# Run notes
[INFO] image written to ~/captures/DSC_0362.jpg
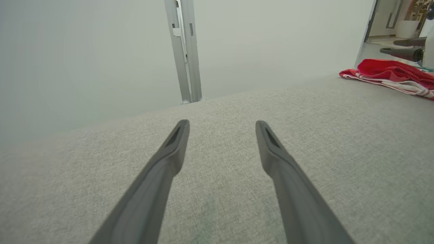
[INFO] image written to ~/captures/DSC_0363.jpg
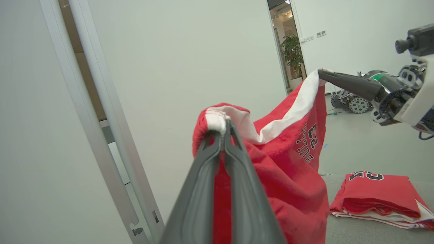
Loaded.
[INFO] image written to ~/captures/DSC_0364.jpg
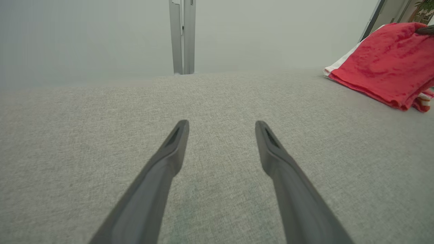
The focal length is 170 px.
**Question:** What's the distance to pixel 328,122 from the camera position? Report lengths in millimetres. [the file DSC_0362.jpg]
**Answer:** around 225 millimeters

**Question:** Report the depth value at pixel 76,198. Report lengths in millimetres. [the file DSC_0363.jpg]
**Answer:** around 330 millimeters

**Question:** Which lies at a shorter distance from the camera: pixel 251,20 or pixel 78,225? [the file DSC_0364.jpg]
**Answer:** pixel 78,225

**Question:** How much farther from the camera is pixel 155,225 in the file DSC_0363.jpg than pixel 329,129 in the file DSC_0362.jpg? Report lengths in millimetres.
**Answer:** 209 millimeters

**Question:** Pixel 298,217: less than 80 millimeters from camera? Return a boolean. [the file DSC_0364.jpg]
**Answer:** true

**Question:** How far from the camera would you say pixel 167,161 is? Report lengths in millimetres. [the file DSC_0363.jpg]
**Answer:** around 456 millimeters

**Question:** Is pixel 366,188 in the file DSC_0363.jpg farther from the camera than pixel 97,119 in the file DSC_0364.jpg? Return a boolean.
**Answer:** true

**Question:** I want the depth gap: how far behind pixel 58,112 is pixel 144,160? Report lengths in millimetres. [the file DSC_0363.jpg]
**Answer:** around 94 millimeters

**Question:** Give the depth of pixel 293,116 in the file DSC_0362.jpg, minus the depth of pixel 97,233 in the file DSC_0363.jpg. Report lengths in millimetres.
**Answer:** -101 millimeters

